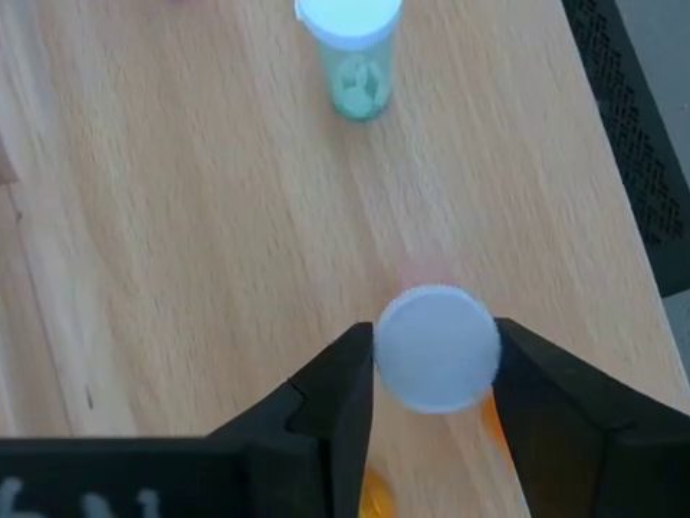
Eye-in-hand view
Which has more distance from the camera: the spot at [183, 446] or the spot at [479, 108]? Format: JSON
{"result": "spot at [479, 108]"}

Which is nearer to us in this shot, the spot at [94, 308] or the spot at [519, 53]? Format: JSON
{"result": "spot at [519, 53]"}

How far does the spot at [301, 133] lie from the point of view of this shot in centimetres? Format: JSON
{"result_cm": 17.2}

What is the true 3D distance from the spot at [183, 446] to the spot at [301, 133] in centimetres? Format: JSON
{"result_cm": 14.9}

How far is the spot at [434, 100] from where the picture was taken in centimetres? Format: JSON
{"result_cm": 17.0}

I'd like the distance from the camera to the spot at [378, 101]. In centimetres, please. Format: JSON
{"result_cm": 16.5}

